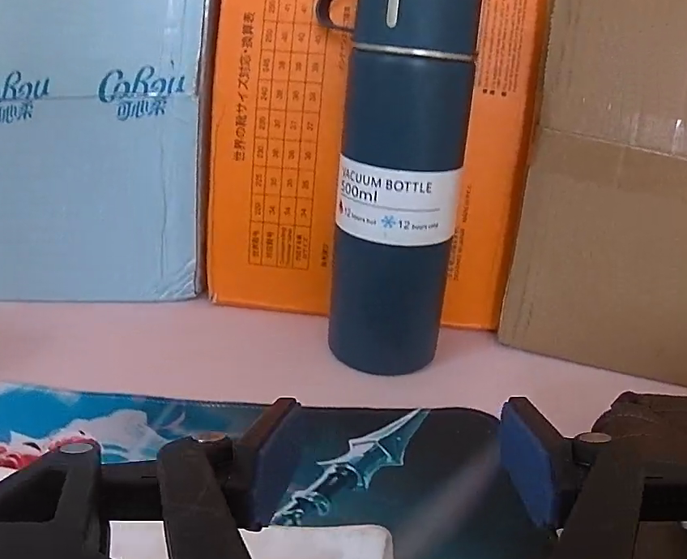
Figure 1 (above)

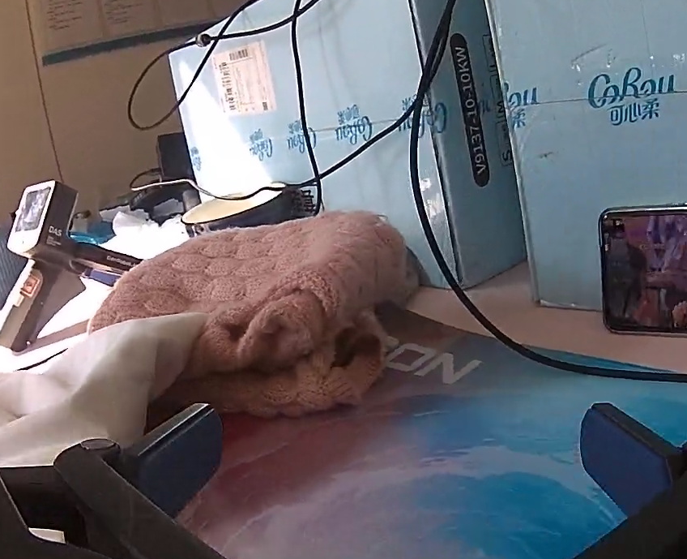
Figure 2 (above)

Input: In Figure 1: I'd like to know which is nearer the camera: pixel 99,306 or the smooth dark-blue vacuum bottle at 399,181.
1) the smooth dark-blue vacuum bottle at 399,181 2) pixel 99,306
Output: 1) the smooth dark-blue vacuum bottle at 399,181
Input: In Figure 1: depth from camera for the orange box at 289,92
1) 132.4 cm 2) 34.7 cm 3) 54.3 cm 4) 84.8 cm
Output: 2) 34.7 cm
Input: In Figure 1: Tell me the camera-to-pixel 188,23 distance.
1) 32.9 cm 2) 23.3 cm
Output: 1) 32.9 cm
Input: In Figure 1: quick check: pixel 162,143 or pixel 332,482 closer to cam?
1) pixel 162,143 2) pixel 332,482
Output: 2) pixel 332,482
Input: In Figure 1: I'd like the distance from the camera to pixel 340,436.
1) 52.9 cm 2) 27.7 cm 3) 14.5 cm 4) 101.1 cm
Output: 2) 27.7 cm
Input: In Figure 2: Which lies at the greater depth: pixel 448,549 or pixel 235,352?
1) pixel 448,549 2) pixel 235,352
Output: 2) pixel 235,352
